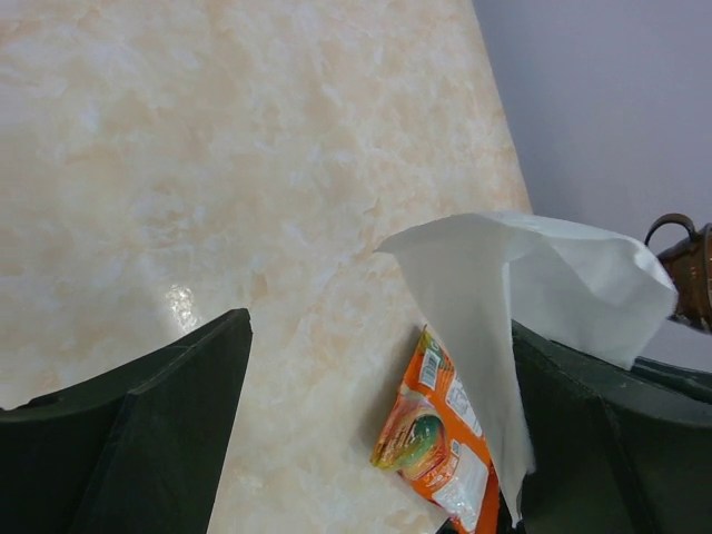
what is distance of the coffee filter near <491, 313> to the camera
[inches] About 4.8 in.
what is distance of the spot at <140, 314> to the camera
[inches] About 10.4 in.
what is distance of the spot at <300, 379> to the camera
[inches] About 13.0 in.
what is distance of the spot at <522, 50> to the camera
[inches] About 23.6 in.
